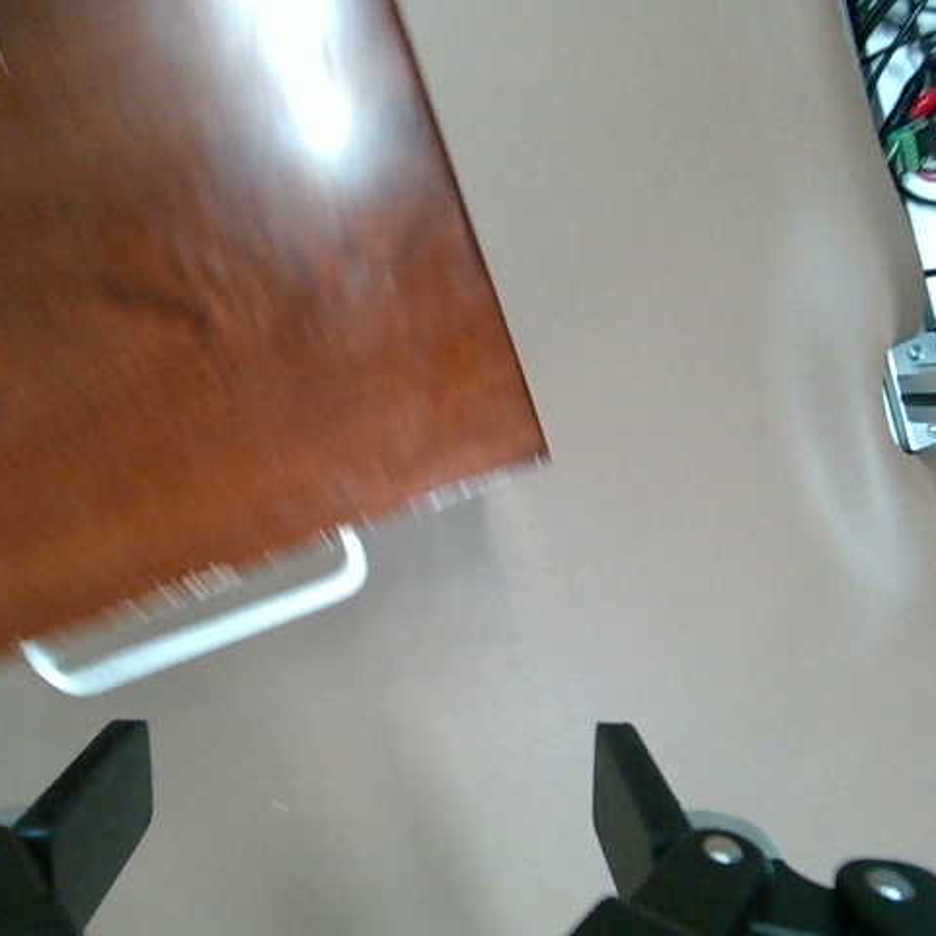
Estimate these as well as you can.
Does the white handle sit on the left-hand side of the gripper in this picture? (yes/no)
yes

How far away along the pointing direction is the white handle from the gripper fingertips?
8.0 in

